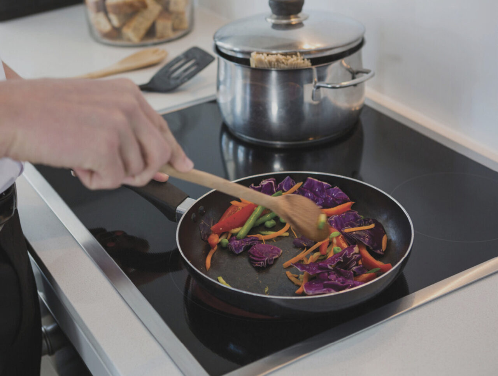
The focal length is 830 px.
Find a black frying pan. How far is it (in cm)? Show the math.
Pixel: (275, 273)
Opposite edges: (177, 243), (408, 253)
Apparent size = sqrt((408 - 177)^2 + (253 - 243)^2) = 231 px
Actual size: about 25.0 cm
Depth = focal length * actual size / apparent size = 830 * 25.0 / 231 = 89.8 cm
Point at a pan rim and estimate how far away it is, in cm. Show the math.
Pixel: (302, 296)
Opposite edges: (178, 248), (413, 232)
Apparent size = sqrt((413 - 178)^2 + (248 - 232)^2) = 236 px
Actual size: about 22.4 cm
Depth = focal length * actual size / apparent size = 830 * 22.4 / 236 = 78.8 cm
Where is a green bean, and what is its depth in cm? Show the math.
Pixel: (253, 219)
Opposite edges: (237, 238), (278, 190)
Apparent size = sqrt((278 - 237)^2 + (238 - 190)^2) = 63 px
Actual size: about 7.1 cm
Depth = focal length * actual size / apparent size = 830 * 7.1 / 63 = 93.5 cm
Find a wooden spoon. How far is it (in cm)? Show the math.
Pixel: (278, 204)
Opposite edges: (163, 166), (327, 227)
Apparent size = sqrt((327 - 163)^2 + (227 - 166)^2) = 175 px
Actual size: about 17.6 cm
Depth = focal length * actual size / apparent size = 830 * 17.6 / 175 = 83.5 cm
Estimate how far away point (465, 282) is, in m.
0.840
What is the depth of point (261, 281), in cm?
87.4
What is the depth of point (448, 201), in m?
0.975
